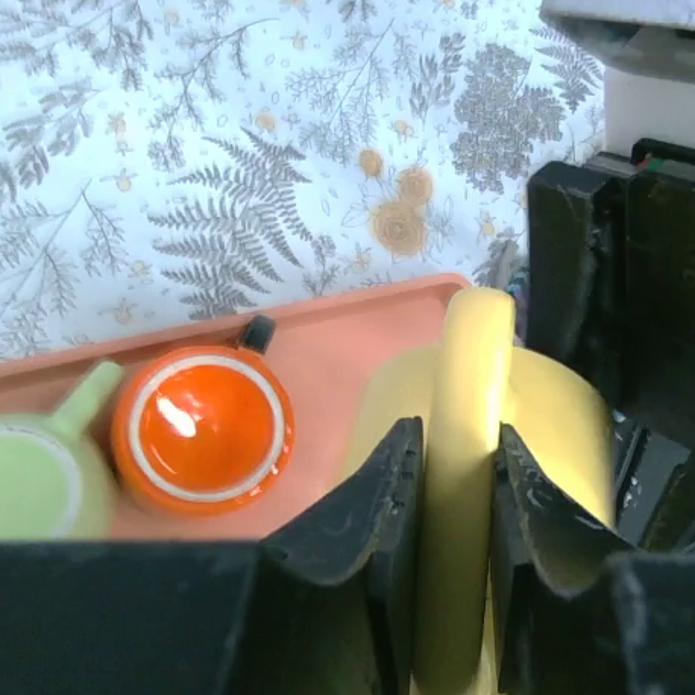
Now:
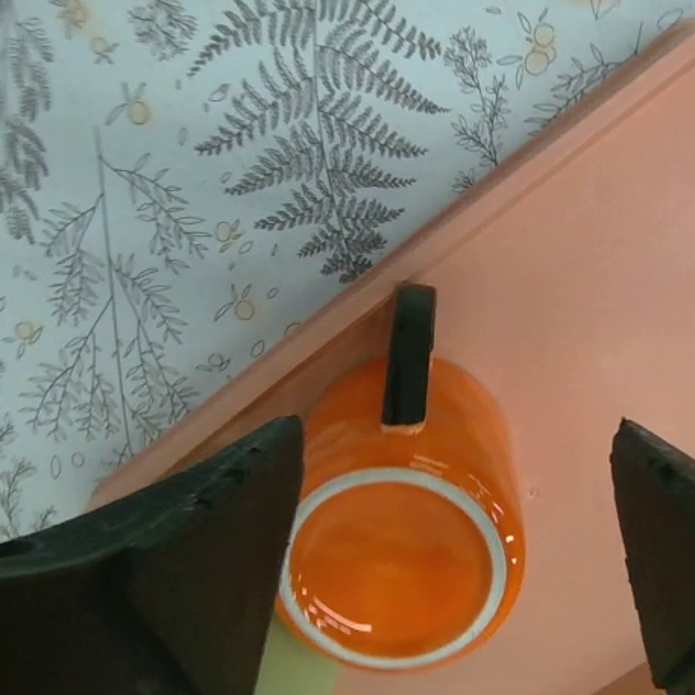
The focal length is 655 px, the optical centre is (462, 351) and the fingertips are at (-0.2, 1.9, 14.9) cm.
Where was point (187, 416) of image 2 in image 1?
[27, 364]
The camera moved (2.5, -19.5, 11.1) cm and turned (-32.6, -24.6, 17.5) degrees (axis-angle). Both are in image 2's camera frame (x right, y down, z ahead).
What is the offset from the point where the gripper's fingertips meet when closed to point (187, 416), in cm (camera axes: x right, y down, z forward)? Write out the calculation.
Match in image 1: (27, 364)
Lens distortion: small
Without the rotation = (27, 364) rotated by (32.6, 24.6, -17.5) degrees = (302, 76)
Disparity in y = 76 - 416 = -340 px
Pixels from centre = 76 - 351 = -275 px
Depth = (focal length * move down - pixels from centre * move ahead) / disparity = (655 * (-19.5) - (-275) * 11.1) / (-340) = (-12772.5 - (-3052.5)) / (-340) = -9720 / (-340) = 28.6 cm
Right of the camera ≈ -12.2 cm
Down from the camera ≈ 2.9 cm
From the fingertips = (right, down, depth) - fingertips = (-12.2, 2.9, 28.6) - (-0.2, 1.9, 14.9) = (-12.0, 1.0, 13.7) cm
Between the fingers? no
